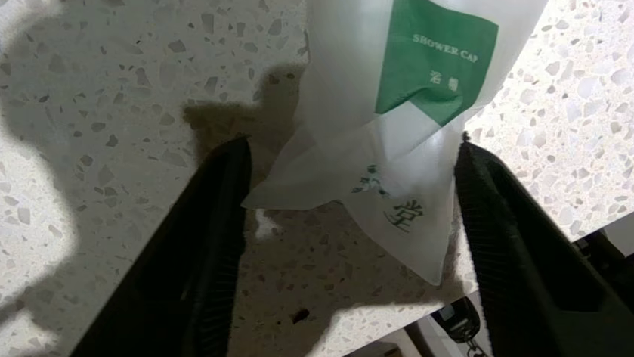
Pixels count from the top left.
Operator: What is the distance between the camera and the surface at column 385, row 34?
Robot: 11.3 centimetres
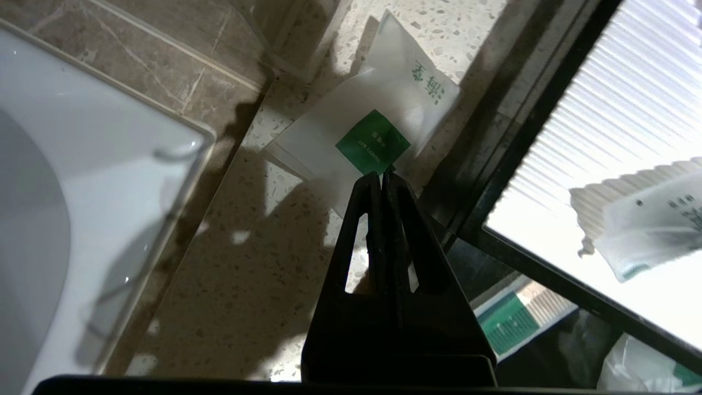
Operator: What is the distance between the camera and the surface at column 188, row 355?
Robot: 21.0 centimetres
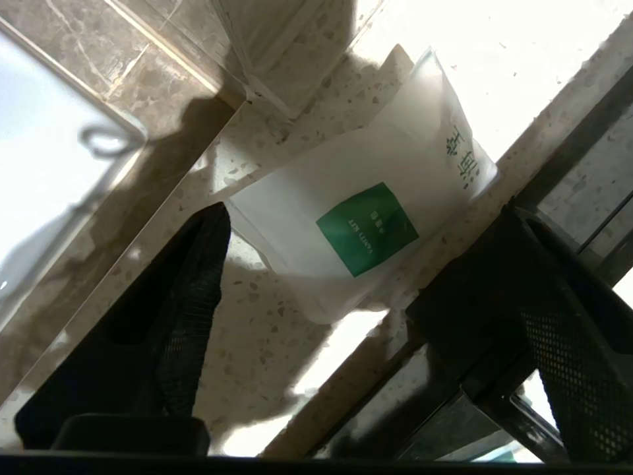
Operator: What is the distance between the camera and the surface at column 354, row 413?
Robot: 17.8 centimetres
